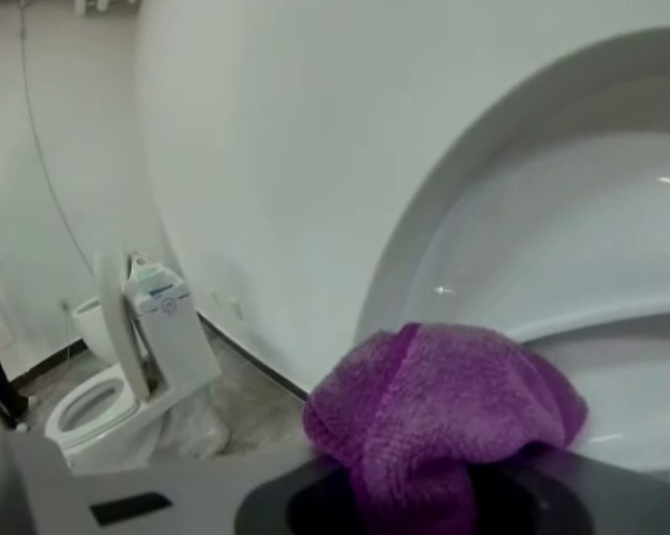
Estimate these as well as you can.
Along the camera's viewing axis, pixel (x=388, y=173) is 20.4 in out.
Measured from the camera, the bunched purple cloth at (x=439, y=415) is 2.6 in away.
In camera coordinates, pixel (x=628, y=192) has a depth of 3.0 in.
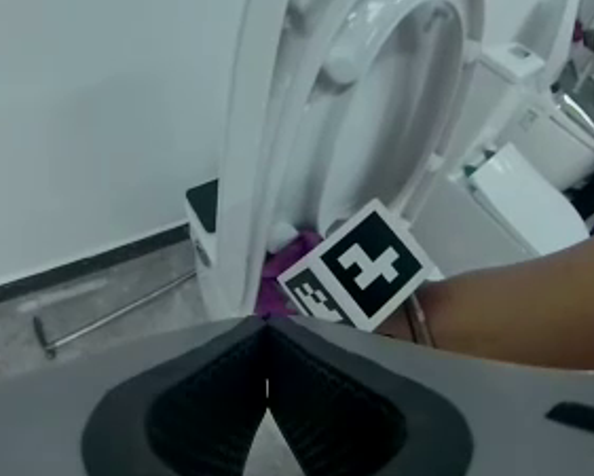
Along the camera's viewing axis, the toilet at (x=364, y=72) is 9.8 in out.
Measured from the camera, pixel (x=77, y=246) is 29.8 in away.
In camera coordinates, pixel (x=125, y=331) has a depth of 32.9 in.
